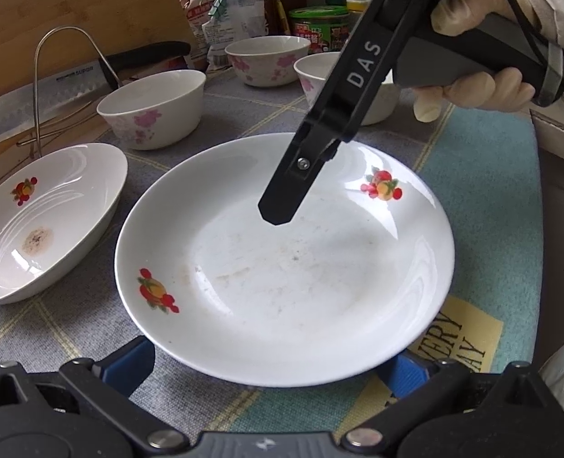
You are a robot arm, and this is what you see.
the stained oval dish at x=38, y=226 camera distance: 233 mm
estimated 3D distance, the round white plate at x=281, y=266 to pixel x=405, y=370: 98 mm
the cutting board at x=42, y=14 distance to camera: 257 mm
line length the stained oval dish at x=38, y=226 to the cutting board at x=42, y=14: 263 mm
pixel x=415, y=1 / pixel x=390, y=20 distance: 18 mm
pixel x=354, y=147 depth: 227 mm
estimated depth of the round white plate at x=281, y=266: 188 mm
